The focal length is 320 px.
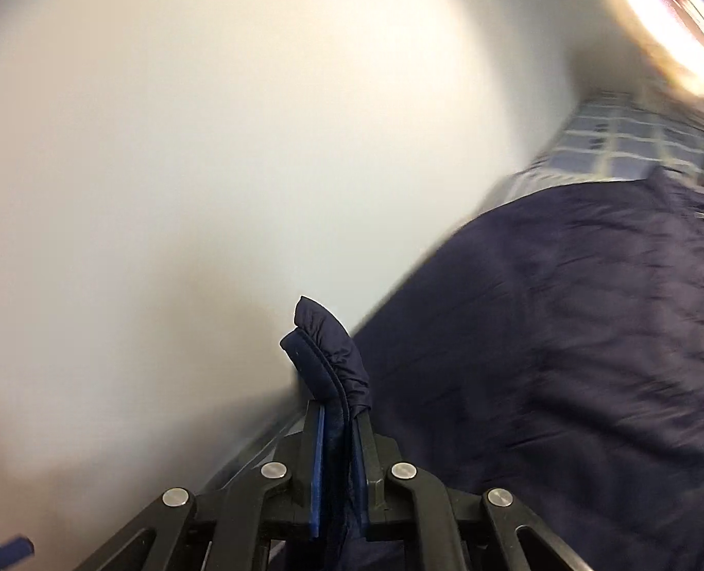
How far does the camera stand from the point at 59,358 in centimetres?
14.3

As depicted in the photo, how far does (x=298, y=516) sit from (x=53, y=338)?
0.664ft

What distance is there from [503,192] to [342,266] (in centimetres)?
31.0

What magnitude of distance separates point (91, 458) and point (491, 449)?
0.300m

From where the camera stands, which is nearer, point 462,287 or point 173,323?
point 173,323

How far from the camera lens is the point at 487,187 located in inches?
16.20

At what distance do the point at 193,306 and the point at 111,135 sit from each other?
13.5 centimetres

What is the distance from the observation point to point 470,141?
370 mm

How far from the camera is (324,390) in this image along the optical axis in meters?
0.109

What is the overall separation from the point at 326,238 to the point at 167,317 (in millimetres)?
140

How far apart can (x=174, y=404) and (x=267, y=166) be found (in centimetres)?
19.2

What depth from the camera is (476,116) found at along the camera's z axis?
0.370 metres

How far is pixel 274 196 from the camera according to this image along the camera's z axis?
0.749ft

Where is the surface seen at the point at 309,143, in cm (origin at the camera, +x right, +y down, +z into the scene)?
(-3.2, -11.4, 23.6)

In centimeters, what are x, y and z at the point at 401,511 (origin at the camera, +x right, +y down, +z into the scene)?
(1.3, 5.2, 6.1)

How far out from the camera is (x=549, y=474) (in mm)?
145

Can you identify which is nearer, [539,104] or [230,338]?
[230,338]

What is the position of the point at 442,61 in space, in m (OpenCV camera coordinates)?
(0.115, -0.279, 0.312)

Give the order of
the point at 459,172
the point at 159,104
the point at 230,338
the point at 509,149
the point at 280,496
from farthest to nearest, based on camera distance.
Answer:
1. the point at 509,149
2. the point at 459,172
3. the point at 230,338
4. the point at 159,104
5. the point at 280,496

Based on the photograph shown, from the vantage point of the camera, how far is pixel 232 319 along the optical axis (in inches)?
8.89

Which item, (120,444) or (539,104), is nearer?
(120,444)

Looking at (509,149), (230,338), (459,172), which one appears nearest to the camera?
(230,338)

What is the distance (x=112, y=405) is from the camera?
172 mm
